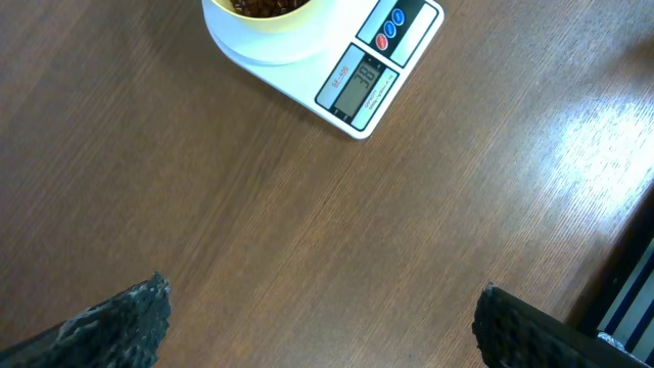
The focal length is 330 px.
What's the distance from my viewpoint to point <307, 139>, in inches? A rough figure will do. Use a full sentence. Relative to the camera, point <307, 139> sits at a depth of 13 in.
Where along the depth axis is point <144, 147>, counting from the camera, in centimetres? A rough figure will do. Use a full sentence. From the lens, point <144, 147> is about 34 cm away.
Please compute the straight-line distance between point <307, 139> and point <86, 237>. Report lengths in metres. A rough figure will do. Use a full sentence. The segment joining point <307, 139> and point <86, 237> has a length of 0.25 m.
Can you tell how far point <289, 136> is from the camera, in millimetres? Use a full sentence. Point <289, 136> appears at a camera distance of 335 mm.
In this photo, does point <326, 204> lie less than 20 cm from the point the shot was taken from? no
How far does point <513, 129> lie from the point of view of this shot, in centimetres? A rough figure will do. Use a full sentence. In this image, the depth of point <513, 129> is roughly 32 cm.
